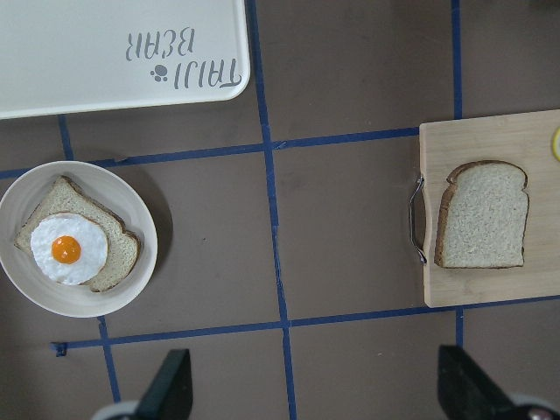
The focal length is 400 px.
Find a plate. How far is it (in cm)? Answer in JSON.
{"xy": [71, 301], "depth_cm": 51.9}
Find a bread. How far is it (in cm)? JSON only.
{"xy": [485, 200], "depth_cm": 49.2}
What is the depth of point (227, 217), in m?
0.52
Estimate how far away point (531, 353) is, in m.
0.56
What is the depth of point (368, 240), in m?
0.53
